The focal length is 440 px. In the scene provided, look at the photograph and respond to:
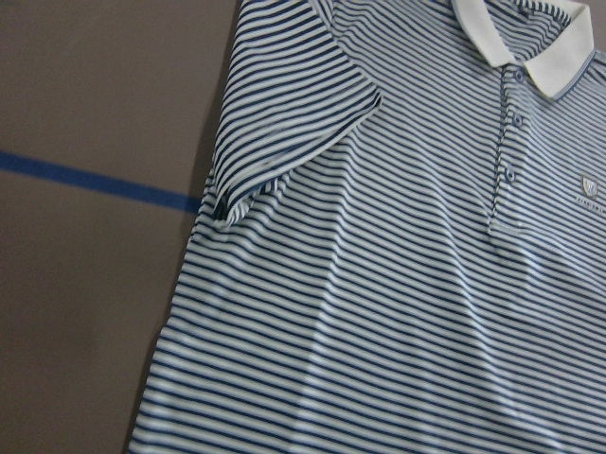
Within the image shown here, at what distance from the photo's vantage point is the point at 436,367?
28.1cm

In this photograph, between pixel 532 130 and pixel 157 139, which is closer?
pixel 157 139

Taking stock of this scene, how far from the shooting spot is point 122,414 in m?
0.216

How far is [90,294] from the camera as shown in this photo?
22.3cm

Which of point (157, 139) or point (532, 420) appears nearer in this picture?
point (157, 139)

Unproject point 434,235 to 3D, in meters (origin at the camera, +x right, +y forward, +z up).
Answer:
(0.091, 0.306, -0.004)

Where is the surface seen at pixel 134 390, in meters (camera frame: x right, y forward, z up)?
(-0.085, 0.221, -0.081)

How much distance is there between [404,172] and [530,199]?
0.393 feet

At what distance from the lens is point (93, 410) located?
0.212 meters

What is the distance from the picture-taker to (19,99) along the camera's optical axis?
0.233 metres

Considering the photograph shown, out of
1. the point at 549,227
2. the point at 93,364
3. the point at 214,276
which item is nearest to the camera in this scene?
the point at 93,364

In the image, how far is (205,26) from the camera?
28.7 cm

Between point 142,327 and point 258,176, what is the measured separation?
0.101 metres

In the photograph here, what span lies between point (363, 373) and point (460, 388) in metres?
0.070

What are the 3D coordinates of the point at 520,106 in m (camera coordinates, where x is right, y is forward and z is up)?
(0.182, 0.369, 0.104)

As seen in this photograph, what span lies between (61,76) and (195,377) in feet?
0.595

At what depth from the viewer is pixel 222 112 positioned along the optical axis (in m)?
0.265

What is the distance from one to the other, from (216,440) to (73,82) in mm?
209

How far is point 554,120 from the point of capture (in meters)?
0.397

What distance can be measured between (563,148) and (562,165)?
1.9 cm

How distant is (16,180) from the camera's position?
0.733 ft

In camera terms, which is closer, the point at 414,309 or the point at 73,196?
the point at 73,196

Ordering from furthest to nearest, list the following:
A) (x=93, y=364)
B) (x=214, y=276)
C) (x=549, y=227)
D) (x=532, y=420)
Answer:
(x=549, y=227) > (x=532, y=420) > (x=214, y=276) > (x=93, y=364)
